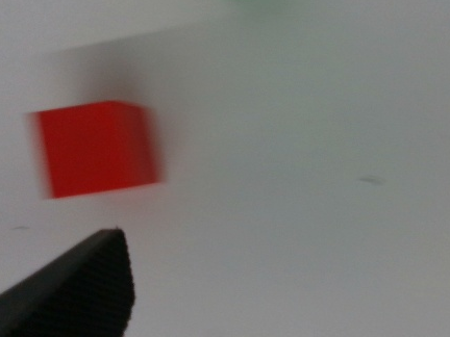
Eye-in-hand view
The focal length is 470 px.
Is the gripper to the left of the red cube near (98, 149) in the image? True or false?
false
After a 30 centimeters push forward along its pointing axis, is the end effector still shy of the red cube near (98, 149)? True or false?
false
